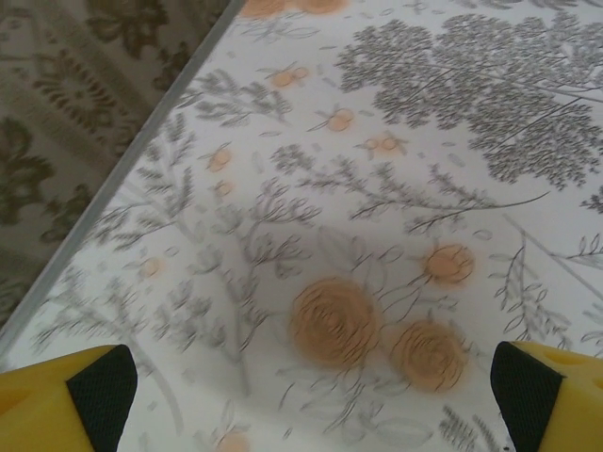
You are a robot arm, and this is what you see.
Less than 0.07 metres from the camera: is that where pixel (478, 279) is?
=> no
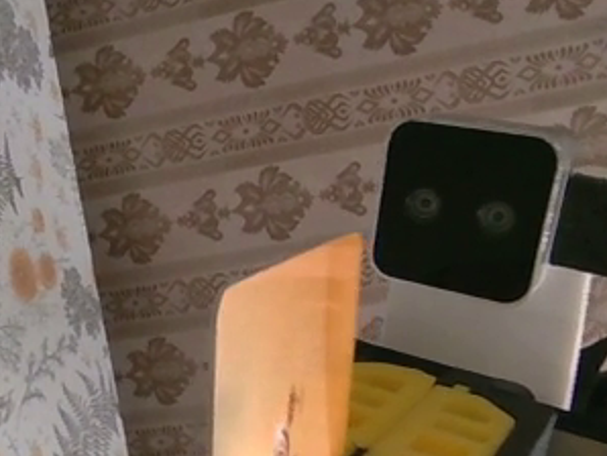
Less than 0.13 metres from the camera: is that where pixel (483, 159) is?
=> no
